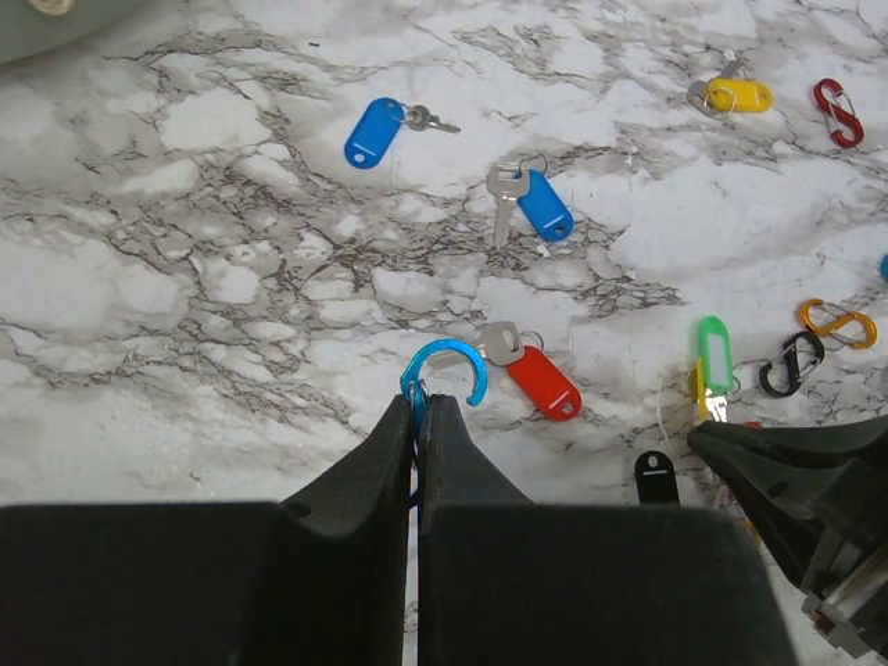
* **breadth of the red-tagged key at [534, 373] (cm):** 2
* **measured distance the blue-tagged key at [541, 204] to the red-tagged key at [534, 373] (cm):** 10
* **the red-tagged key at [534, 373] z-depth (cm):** 30
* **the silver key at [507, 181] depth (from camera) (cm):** 32
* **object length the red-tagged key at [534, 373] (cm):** 4
